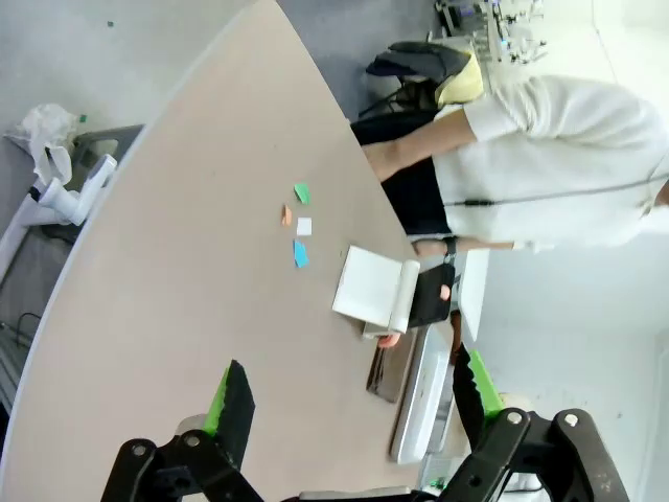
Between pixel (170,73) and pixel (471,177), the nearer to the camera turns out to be pixel (471,177).
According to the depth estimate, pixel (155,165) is 267 mm from the camera.
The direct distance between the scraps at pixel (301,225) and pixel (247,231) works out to 94 mm.
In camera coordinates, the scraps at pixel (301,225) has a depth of 449 mm.
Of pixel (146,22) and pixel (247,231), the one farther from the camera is pixel (146,22).
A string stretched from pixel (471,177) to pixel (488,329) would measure 4060 mm.
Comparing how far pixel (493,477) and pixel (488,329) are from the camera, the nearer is pixel (493,477).
